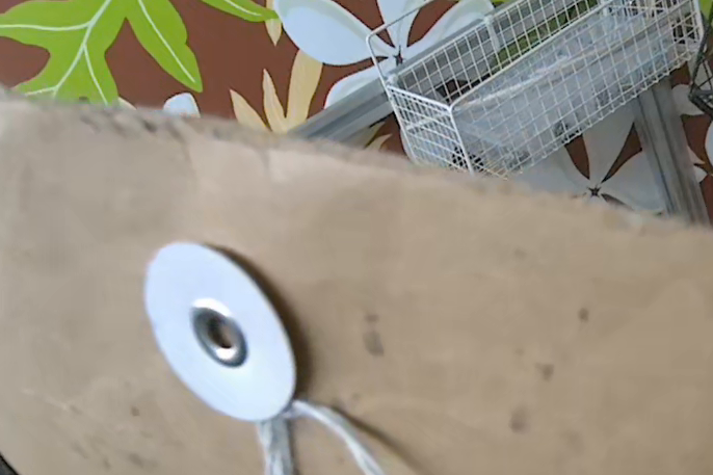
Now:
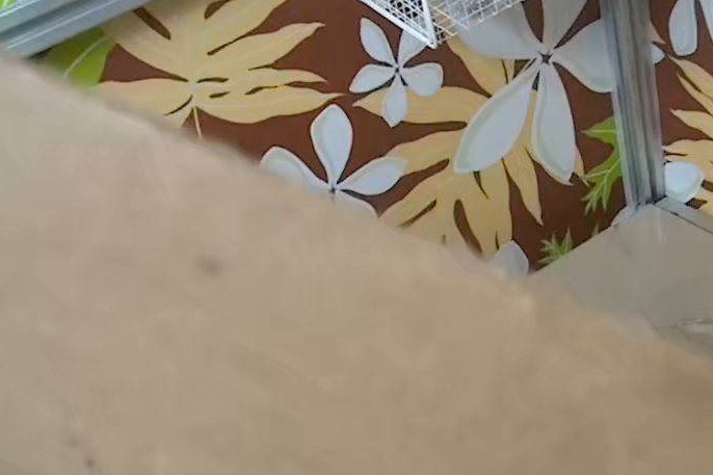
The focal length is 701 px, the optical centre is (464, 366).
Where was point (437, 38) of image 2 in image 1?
hidden
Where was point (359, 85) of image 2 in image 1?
hidden
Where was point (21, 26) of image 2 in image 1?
hidden
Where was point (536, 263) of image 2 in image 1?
hidden
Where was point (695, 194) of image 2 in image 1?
out of view
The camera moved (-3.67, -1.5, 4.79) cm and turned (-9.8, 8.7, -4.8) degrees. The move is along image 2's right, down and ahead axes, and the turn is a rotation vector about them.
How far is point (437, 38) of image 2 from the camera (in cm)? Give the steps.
In image 1: hidden, so can't triangulate
Depth ≈ 52.9 cm
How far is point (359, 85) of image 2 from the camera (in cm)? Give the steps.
In image 1: hidden, so can't triangulate
Depth ≈ 67.9 cm
